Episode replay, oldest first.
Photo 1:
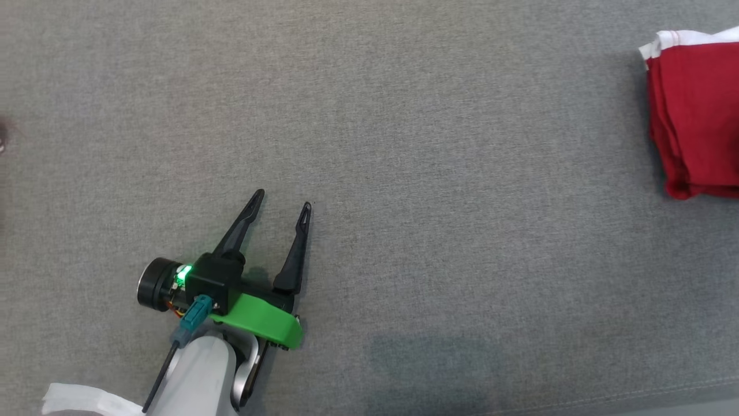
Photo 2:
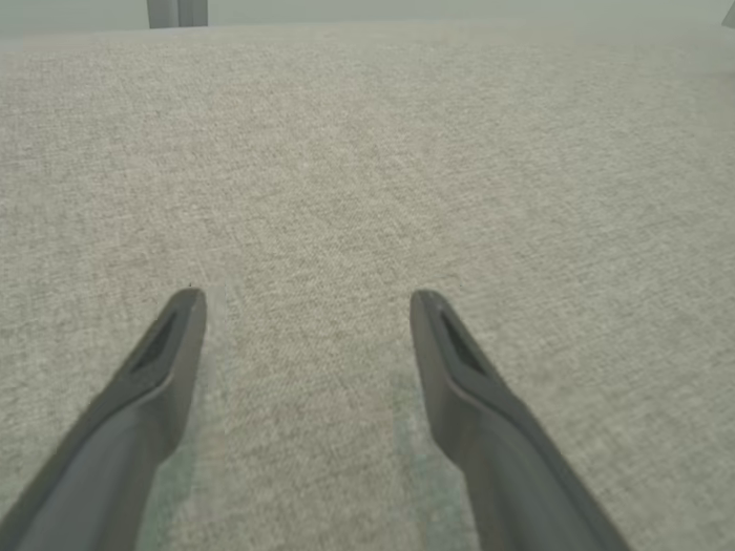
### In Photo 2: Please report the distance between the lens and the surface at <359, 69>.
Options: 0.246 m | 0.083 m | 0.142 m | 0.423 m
0.246 m

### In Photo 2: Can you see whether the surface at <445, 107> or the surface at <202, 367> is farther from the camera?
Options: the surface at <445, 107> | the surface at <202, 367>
the surface at <445, 107>

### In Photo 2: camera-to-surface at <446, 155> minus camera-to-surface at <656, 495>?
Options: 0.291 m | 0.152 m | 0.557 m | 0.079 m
0.079 m

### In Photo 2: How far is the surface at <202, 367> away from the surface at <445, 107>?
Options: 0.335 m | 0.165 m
0.165 m

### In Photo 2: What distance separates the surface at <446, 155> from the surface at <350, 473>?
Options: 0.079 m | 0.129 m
0.129 m

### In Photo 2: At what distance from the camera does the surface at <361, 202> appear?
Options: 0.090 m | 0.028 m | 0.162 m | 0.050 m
0.162 m

